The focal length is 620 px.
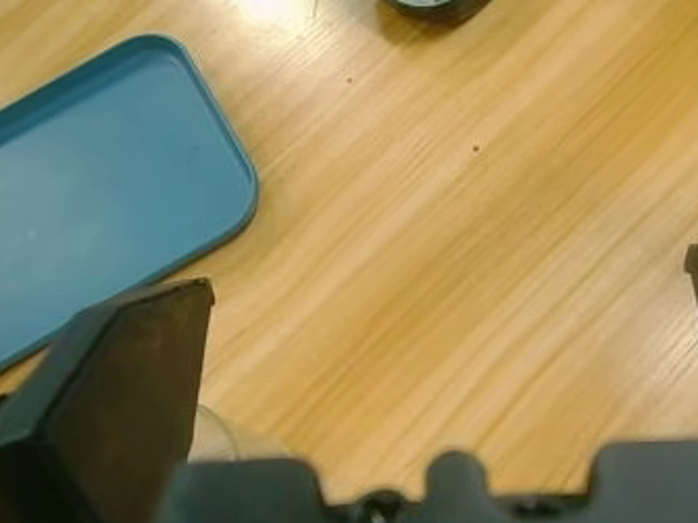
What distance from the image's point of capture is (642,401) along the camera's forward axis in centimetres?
28.7

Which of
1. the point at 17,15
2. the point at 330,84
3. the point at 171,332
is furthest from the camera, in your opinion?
the point at 17,15

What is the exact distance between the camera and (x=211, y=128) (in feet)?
1.39

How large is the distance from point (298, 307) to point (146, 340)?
25.8cm

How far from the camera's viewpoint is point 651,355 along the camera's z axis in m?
0.29

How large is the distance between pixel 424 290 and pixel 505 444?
0.314ft

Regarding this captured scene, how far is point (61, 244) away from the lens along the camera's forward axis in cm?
41.9

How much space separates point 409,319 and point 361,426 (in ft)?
0.21

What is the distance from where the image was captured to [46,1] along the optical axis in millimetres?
511

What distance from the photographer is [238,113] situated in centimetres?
42.5

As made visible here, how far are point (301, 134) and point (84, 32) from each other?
192 mm

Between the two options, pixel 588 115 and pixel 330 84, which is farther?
pixel 330 84

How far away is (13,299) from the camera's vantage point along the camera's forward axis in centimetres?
41.2

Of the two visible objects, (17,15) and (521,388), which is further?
(17,15)

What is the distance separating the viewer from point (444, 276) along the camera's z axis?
1.124ft

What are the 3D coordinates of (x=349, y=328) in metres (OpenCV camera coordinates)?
(0.000, 0.037, 0.346)

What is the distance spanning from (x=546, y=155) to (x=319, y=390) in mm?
187

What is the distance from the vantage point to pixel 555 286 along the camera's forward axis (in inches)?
12.70

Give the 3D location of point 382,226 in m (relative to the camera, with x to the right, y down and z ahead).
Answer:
(0.020, -0.020, 0.365)

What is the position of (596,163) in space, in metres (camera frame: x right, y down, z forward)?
(0.141, -0.057, 0.344)

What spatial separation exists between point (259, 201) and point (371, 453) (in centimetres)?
16.9

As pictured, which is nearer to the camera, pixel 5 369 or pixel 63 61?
pixel 5 369

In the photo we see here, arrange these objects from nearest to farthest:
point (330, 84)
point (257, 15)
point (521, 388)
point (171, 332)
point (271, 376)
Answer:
1. point (171, 332)
2. point (521, 388)
3. point (271, 376)
4. point (330, 84)
5. point (257, 15)
